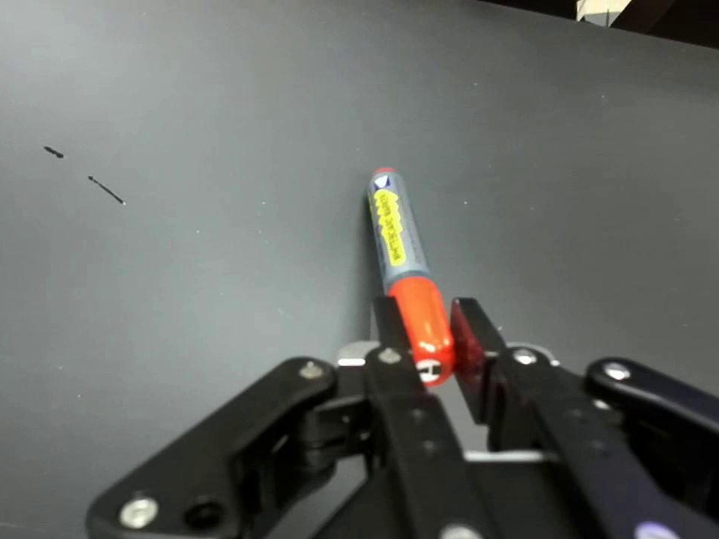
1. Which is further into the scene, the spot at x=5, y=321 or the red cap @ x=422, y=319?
The spot at x=5, y=321
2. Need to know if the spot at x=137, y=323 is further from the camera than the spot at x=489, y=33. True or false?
False
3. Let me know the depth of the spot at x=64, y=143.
About 25.3 centimetres
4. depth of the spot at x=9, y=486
About 20.0 centimetres
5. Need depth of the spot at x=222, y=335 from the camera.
About 23.5 centimetres
